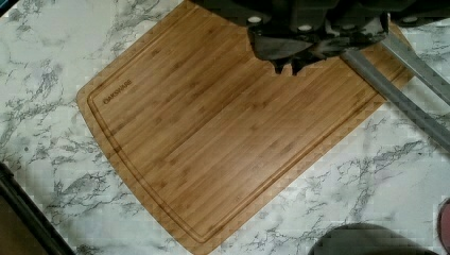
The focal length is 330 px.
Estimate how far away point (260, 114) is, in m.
0.448
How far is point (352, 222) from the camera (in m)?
0.437
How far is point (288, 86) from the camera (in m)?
0.449
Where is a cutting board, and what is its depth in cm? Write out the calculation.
Position in the image: (211, 128)
Opposite edges: (155, 26), (289, 183)
Span in pixels = sqrt((289 - 155)^2 + (183 - 26)^2) = 206 px
Actual span ≈ 29.7 cm
Depth = focal length * actual span / span in pixels = 330 * 29.7 / 206 = 47.6 cm
